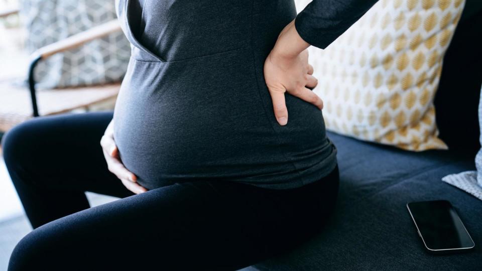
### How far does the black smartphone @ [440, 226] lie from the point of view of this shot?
0.892 m

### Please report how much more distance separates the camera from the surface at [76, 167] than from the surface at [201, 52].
0.201 m

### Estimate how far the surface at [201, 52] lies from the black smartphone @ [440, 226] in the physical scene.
0.454 m

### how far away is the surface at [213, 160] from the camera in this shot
0.837 m

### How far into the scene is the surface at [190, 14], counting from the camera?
0.806 m

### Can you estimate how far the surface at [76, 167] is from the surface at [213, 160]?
0.302 m

